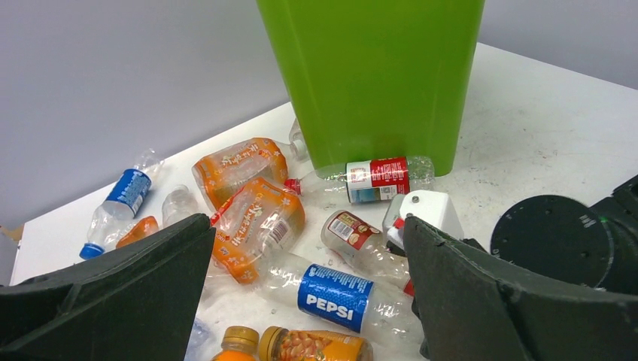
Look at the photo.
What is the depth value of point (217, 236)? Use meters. ~0.468 m
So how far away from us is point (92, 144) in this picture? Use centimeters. ~63.7 cm
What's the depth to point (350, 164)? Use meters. ~0.495 m
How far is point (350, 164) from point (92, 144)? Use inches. ~20.4 in
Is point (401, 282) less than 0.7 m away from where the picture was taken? yes
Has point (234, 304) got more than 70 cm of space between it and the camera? no
